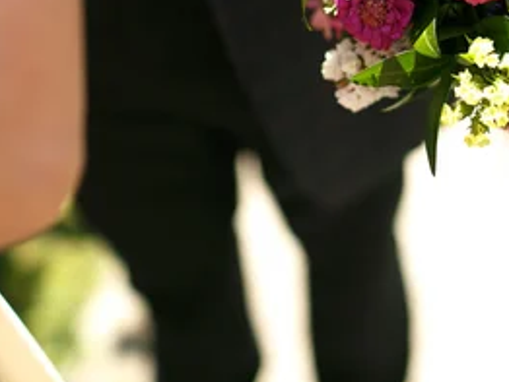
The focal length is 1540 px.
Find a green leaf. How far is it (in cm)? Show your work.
Pixel: (405, 70)
Opposite edges: (352, 78), (451, 64)
Size in the image = √((451 − 352)² + (78 − 64)²) = 100 px
Physical size ≈ 5.4 cm
Distance = focal length × physical size ÷ size in the image = 1540 × 5.4 ÷ 100 = 83.2 cm
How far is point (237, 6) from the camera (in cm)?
106.5
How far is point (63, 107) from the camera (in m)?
0.703
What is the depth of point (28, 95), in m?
0.679
